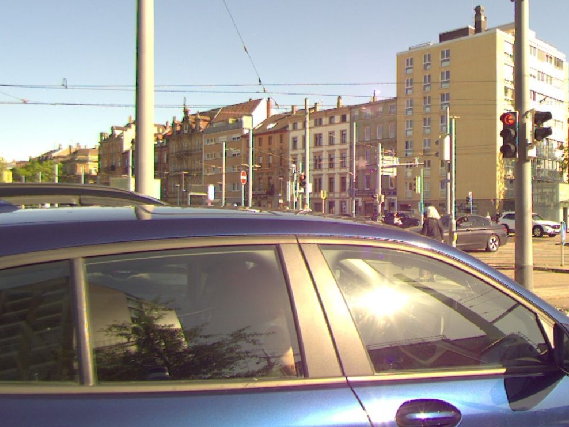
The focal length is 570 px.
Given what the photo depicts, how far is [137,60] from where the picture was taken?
346 inches

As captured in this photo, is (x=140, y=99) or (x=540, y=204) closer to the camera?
(x=140, y=99)

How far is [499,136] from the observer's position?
972 cm

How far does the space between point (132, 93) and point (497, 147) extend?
19.9 ft

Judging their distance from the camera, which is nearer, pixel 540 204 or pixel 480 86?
pixel 540 204

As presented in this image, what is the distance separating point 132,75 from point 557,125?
75.3m

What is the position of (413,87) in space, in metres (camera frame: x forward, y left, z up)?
(73.65, -17.21, 16.07)

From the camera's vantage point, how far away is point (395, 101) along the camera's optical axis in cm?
7621

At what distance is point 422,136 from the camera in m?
73.0

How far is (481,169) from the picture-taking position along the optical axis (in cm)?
6557

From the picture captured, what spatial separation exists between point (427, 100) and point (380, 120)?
8.27 m

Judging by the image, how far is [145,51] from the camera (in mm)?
8855

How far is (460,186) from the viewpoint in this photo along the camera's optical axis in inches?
2677

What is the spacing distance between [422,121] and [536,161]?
15.5 metres

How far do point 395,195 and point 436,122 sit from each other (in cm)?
1118

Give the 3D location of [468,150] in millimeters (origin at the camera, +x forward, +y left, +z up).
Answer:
(67073, -22636, 7425)

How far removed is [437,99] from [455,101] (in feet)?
9.32

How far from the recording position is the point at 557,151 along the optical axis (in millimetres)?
62575

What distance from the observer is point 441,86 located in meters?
70.2

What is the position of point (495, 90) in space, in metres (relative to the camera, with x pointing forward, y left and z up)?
(64.53, -25.15, 14.11)

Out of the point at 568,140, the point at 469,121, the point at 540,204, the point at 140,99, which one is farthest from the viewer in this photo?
the point at 469,121

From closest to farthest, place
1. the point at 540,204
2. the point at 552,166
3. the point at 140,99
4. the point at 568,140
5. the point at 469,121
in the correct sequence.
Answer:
1. the point at 140,99
2. the point at 540,204
3. the point at 568,140
4. the point at 469,121
5. the point at 552,166

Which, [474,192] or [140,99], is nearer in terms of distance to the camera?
[140,99]
